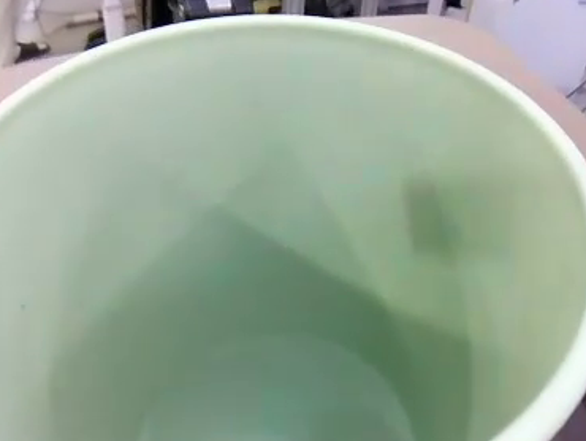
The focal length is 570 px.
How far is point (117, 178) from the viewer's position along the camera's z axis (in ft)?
0.35

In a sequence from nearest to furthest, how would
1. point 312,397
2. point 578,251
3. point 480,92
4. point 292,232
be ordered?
point 578,251
point 480,92
point 292,232
point 312,397

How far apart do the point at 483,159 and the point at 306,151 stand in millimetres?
37

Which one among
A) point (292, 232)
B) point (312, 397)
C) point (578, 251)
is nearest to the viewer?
point (578, 251)

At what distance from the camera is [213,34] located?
0.11 metres

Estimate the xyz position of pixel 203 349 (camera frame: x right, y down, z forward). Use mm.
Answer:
(-21, 30, 131)

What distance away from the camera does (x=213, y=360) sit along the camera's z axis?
0.441ft

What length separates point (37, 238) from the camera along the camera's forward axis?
96 mm

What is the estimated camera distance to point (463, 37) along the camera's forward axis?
49.8 cm

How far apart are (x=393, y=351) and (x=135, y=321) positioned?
0.06 meters

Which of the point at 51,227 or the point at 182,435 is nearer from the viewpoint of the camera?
the point at 51,227

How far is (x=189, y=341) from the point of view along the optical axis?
0.421ft

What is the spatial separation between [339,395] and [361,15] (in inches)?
76.83

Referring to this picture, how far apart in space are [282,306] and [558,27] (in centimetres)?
208.8

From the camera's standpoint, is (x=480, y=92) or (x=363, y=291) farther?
(x=363, y=291)

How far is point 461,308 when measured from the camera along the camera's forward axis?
0.11m

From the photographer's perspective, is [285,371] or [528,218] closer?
[528,218]

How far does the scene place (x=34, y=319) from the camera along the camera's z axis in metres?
0.09

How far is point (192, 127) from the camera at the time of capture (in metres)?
0.11

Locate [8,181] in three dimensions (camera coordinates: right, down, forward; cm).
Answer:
(-4.8, -0.7, 8.9)

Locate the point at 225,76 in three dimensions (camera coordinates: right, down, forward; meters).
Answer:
(-0.013, -0.028, 0.110)

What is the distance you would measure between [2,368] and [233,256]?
56 mm

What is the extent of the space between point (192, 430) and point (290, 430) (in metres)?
0.03
